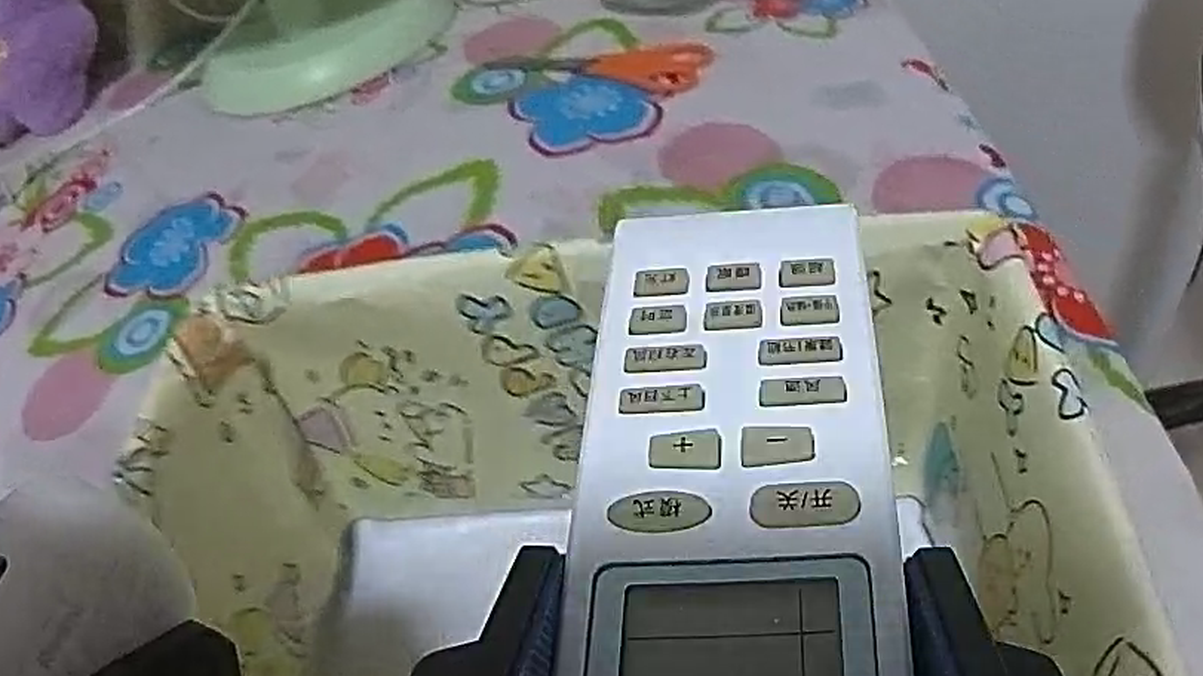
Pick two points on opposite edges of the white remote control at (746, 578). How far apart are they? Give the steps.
Physical span ≈ 4.2 cm
Edges: (565, 581), (902, 577)
Apparent span = √((902 - 565)² + (581 - 577)²) = 337 px
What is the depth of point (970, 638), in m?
0.095
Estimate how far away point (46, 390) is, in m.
0.317
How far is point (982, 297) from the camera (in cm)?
19.7
